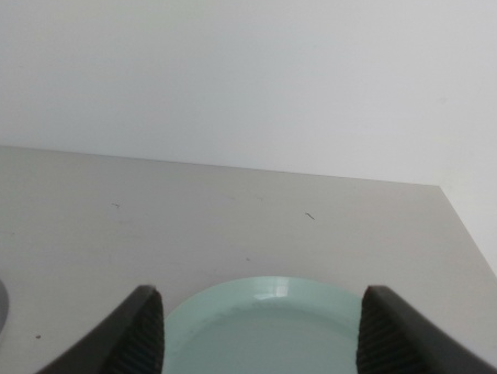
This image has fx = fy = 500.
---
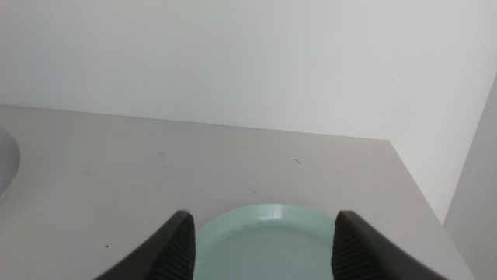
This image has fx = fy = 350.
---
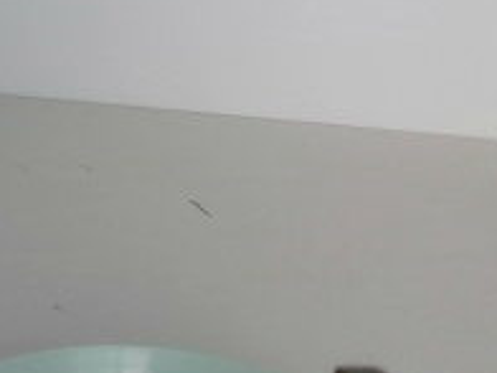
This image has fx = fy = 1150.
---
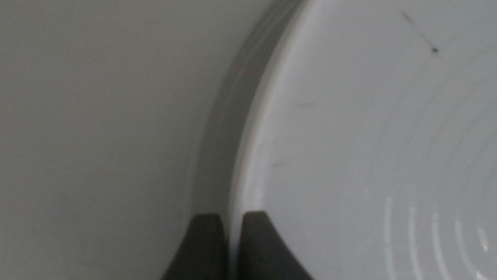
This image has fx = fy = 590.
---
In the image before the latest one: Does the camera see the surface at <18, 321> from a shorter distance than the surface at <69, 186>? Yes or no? Yes.
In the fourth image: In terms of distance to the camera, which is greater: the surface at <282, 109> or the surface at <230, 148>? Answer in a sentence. Of the surface at <282, 109> and the surface at <230, 148>, the one farther from the camera is the surface at <230, 148>.
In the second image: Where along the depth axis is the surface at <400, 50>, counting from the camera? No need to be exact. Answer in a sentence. The surface at <400, 50> has a depth from the camera of 59 cm.
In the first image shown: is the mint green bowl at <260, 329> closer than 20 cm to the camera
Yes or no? No.
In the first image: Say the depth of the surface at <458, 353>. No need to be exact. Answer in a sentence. The distance between the lens and the surface at <458, 353> is 9 cm.
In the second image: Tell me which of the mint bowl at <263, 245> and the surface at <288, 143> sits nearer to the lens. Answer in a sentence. Between the surface at <288, 143> and the mint bowl at <263, 245>, the nearer to the camera turns out to be the mint bowl at <263, 245>.
